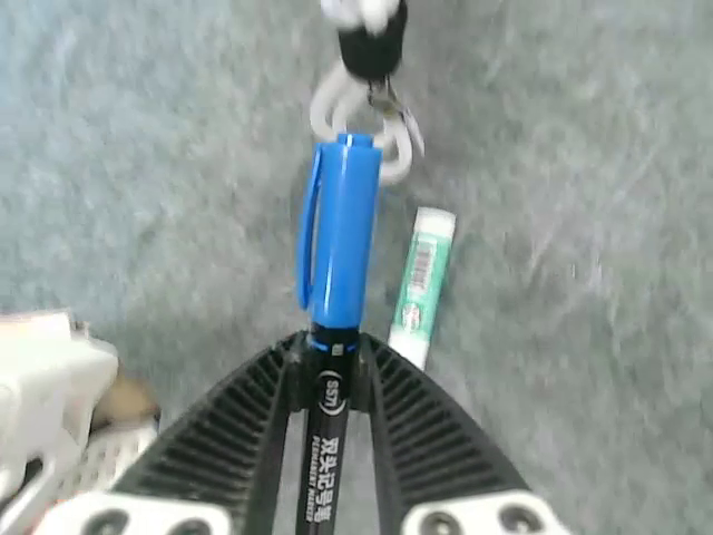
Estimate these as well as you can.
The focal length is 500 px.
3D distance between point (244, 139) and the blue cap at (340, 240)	17.7 cm
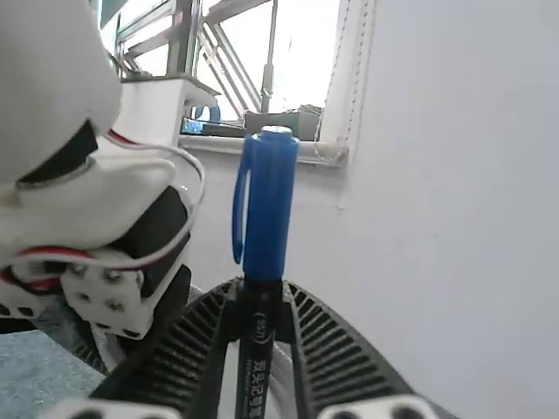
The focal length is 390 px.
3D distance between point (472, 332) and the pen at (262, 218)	37.7 cm
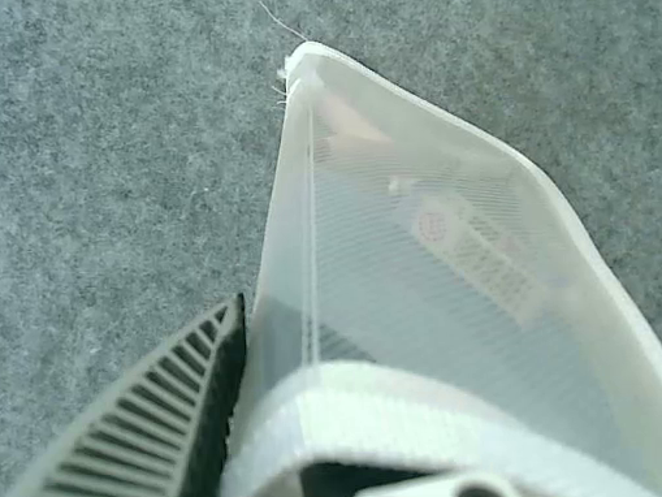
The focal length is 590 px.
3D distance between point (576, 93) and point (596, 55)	2.0 cm
